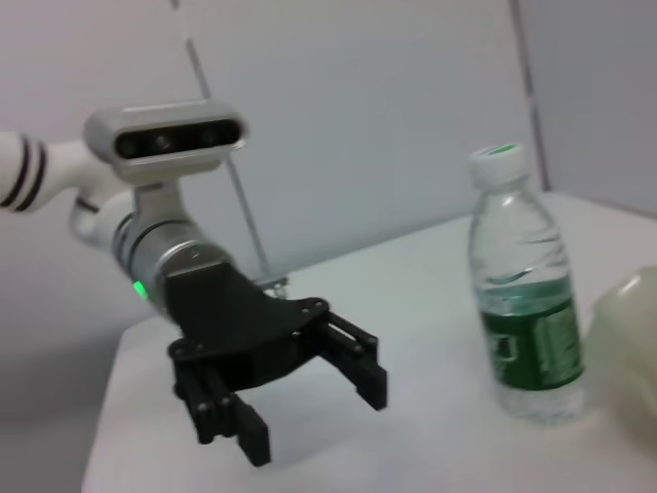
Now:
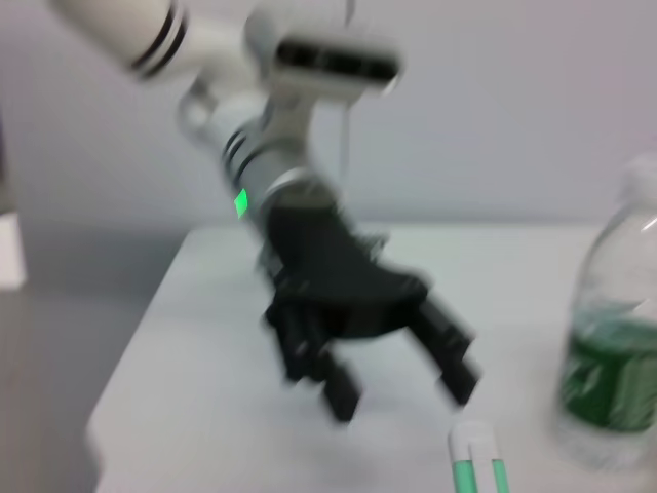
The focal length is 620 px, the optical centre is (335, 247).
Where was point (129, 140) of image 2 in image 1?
[35, 266]
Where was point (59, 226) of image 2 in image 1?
out of view
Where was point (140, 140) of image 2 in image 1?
[45, 263]
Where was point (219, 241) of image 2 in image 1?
[155, 333]
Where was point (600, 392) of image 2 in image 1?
[523, 359]
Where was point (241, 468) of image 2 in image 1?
out of view
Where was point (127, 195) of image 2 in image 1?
[52, 319]
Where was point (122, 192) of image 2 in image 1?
[46, 318]
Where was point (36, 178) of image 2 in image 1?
out of view
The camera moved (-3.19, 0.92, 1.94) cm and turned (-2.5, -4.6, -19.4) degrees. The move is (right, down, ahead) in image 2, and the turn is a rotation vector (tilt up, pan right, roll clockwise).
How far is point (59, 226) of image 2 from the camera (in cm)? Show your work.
Same point in image 1: out of view, so can't triangulate
Depth: about 80.9 cm
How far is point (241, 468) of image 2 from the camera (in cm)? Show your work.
Same point in image 1: out of view, so can't triangulate
Depth: about 36.6 cm
